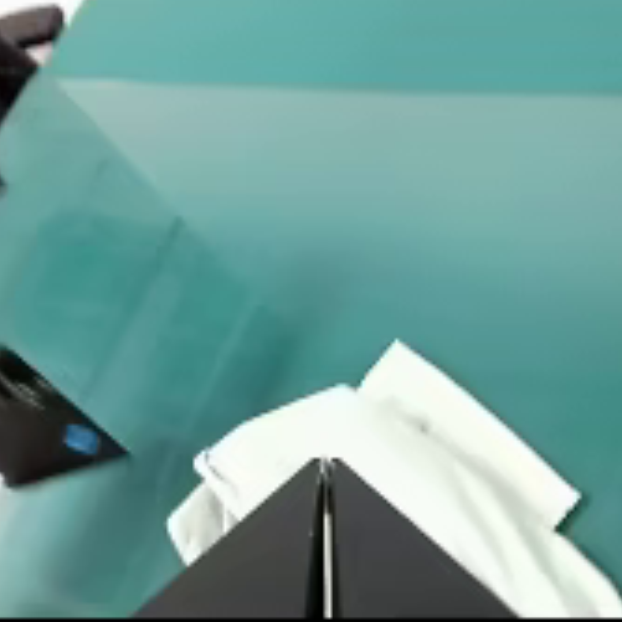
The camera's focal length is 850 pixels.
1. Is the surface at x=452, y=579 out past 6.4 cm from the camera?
yes
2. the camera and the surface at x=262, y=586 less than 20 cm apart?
yes
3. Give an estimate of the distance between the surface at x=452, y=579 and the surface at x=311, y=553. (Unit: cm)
2.1
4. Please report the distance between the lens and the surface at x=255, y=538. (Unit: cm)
12.7
